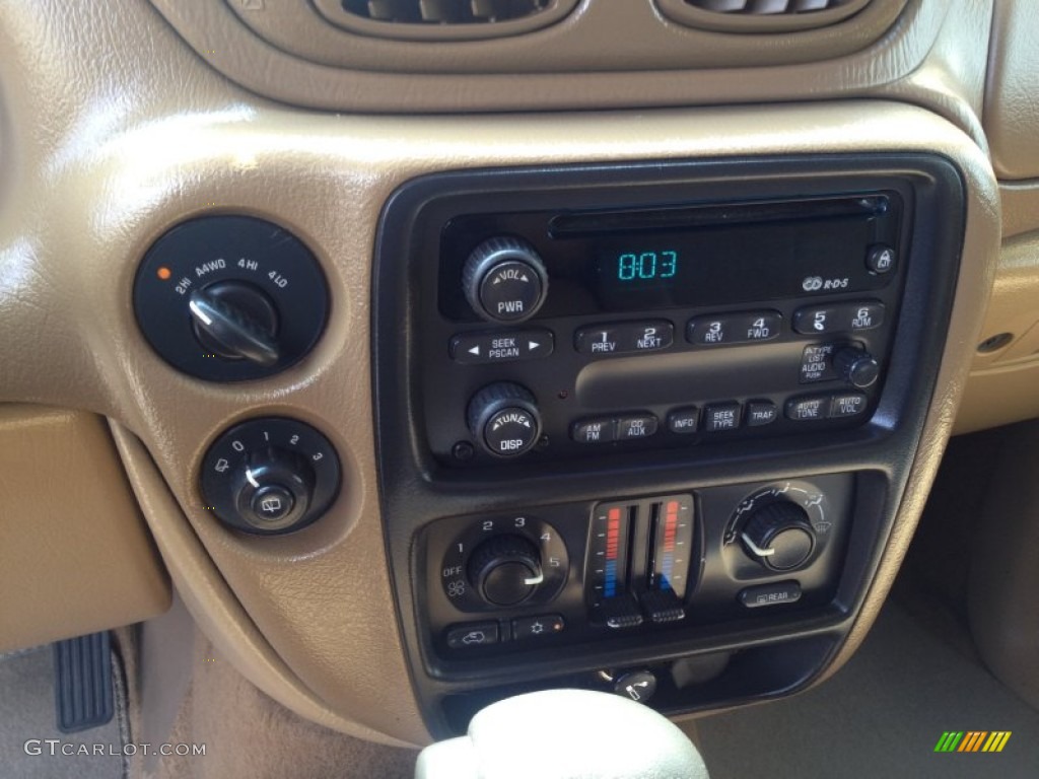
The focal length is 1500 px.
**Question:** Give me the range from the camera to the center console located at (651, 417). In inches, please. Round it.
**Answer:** 23 inches

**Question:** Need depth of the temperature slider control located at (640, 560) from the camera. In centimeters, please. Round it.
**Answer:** 65 centimeters

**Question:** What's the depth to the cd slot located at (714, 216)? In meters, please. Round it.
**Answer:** 0.56 meters

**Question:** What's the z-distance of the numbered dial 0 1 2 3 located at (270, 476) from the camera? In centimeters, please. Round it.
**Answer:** 55 centimeters

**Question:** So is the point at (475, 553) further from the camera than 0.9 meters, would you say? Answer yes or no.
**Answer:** No

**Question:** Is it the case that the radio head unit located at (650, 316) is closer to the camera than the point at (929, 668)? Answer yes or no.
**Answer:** Yes

